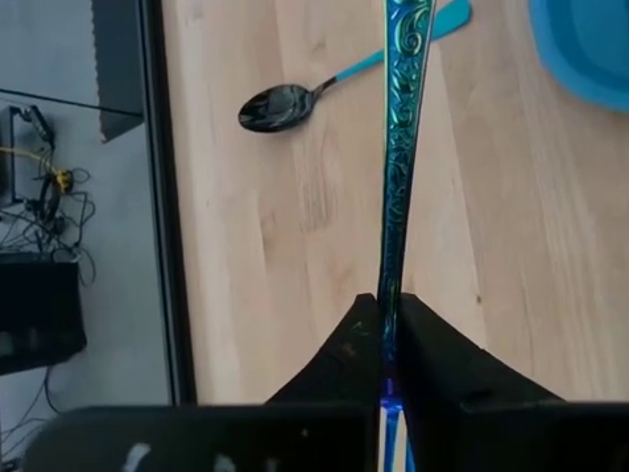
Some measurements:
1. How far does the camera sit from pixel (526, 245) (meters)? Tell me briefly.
In this image, the depth of pixel (526, 245) is roughly 0.258 meters.
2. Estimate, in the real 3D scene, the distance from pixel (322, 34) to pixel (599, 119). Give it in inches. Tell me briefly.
Measured in 3D, the distance from pixel (322, 34) to pixel (599, 119) is 8.8 inches.
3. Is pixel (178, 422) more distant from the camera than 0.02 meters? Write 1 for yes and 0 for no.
1
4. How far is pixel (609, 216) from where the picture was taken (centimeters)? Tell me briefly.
The range from the camera to pixel (609, 216) is 23.1 centimeters.
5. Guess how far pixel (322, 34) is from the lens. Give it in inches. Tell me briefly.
Pixel (322, 34) has a depth from the camera of 14.0 inches.
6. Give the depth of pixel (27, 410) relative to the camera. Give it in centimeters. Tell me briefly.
From where the picture was taken, pixel (27, 410) is about 236.2 centimeters away.
